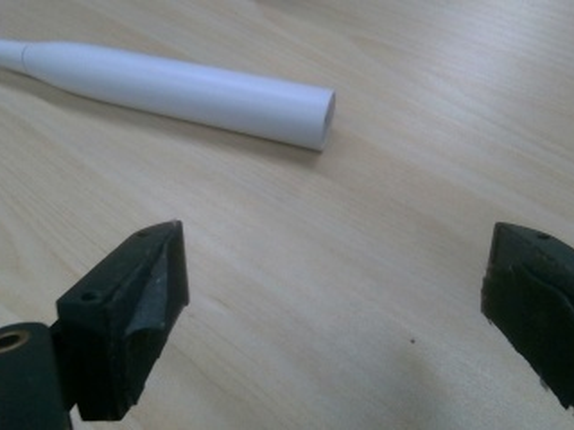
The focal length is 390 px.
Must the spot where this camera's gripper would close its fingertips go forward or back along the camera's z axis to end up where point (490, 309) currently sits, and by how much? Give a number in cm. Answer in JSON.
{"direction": "back", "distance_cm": 1.9}

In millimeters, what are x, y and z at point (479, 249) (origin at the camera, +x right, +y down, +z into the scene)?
(75, 14, 148)

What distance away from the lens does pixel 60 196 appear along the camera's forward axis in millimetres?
167

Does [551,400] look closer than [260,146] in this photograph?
Yes

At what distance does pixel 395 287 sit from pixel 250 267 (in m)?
0.054

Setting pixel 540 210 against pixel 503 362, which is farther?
pixel 540 210

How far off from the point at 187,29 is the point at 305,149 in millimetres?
110

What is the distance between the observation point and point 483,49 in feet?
0.682

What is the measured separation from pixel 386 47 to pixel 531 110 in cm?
8.0

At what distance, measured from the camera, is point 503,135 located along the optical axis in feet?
0.581

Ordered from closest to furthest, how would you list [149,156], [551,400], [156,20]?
[551,400] → [149,156] → [156,20]

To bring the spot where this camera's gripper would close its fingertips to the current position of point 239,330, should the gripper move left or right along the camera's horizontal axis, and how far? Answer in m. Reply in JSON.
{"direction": "left", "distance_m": 0.029}

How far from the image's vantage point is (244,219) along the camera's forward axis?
0.520 feet

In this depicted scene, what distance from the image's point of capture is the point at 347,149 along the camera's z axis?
17.5 centimetres

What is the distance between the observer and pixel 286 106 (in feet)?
0.544

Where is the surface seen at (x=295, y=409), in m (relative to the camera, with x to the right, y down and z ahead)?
(0.003, 0.062, 0.123)

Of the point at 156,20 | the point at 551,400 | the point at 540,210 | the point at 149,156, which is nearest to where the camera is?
the point at 551,400

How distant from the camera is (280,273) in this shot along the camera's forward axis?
0.480ft

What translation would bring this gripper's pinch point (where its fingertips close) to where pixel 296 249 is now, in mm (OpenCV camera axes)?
(-8, 7, 39)

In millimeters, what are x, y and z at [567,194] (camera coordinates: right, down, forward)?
(118, -9, 160)

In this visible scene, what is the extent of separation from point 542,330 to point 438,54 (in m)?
0.172

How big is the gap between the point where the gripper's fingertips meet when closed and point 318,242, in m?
0.040

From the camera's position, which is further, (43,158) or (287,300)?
(43,158)

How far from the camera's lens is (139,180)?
17.0 centimetres

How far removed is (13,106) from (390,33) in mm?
199

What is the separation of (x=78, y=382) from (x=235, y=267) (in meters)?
0.083

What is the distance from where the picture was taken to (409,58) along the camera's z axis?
0.205 meters
